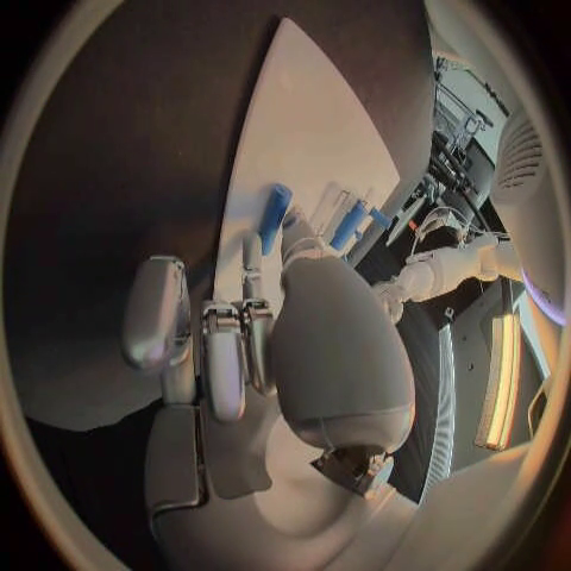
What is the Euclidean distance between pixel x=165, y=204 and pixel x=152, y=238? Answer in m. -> about 0.020 m
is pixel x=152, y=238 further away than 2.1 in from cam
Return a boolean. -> true
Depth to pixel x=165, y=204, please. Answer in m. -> about 0.070 m
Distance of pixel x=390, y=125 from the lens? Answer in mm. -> about 133 mm
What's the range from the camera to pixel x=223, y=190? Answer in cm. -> about 9.0 cm
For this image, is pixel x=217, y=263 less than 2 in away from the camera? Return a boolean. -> false
